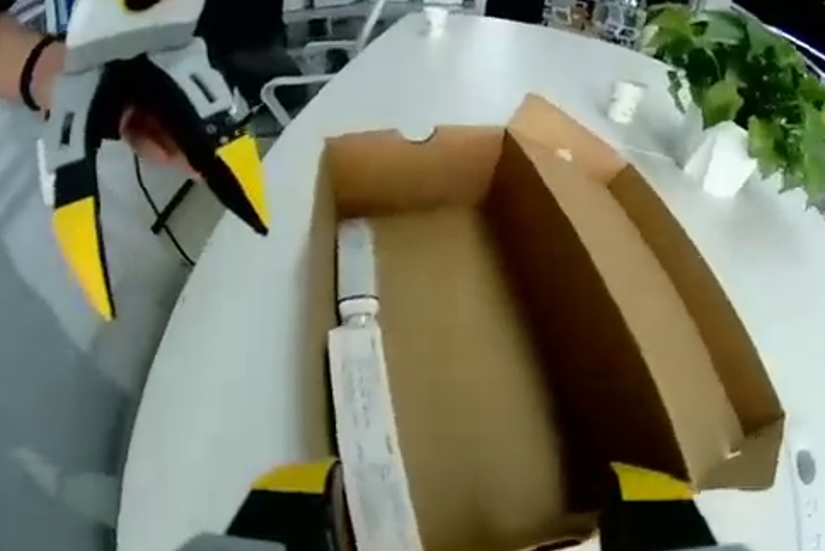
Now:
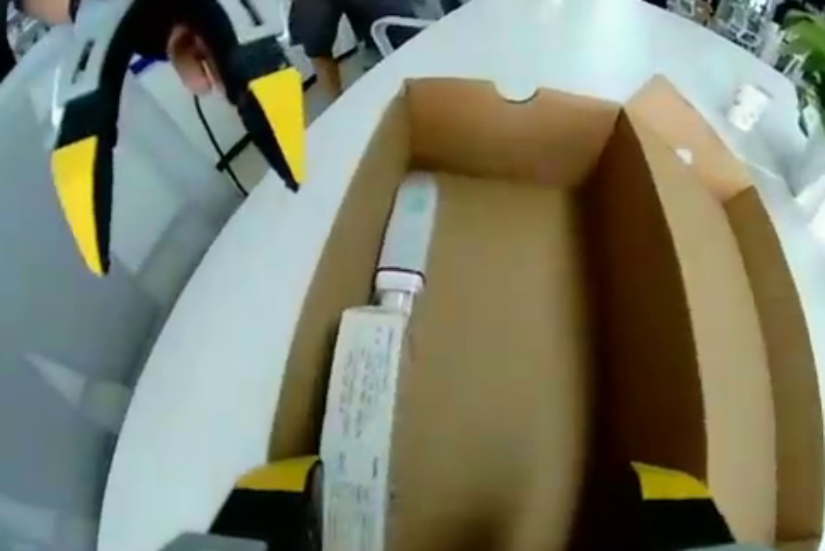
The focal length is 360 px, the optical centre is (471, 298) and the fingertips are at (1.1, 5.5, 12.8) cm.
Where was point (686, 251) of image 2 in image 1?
[586, 232]
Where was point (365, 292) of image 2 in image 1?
[334, 319]
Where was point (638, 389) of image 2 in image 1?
[576, 345]
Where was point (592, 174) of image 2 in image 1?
[492, 190]
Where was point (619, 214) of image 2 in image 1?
[521, 215]
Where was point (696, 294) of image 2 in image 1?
[597, 259]
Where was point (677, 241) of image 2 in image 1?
[576, 226]
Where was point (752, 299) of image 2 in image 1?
[656, 259]
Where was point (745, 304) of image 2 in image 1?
[652, 265]
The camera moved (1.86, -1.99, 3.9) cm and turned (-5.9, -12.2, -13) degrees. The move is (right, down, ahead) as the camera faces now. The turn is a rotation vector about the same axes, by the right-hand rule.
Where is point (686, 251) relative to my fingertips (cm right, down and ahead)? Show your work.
In image 1: (586, 232)
Lens distortion: too large to triangulate
Depth ≈ 15.8 cm
Right of the camera ≈ 10.9 cm
Down from the camera ≈ -2.4 cm
Offset = (right, down, depth) - fingertips = (10.9, -2.4, 15.8) - (1.1, 5.5, 12.8) = (9.8, -7.9, 3.0) cm
Would closing now pinch that exact spot? no
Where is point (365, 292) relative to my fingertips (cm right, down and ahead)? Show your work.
In image 1: (334, 319)
Lens distortion: too large to triangulate
Depth ≈ 19.5 cm
Right of the camera ≈ -5.9 cm
Down from the camera ≈ -0.4 cm
Offset = (right, down, depth) - fingertips = (-5.9, -0.4, 19.5) - (1.1, 5.5, 12.8) = (-7.0, -5.9, 6.7) cm
Would closing now pinch that exact spot? no
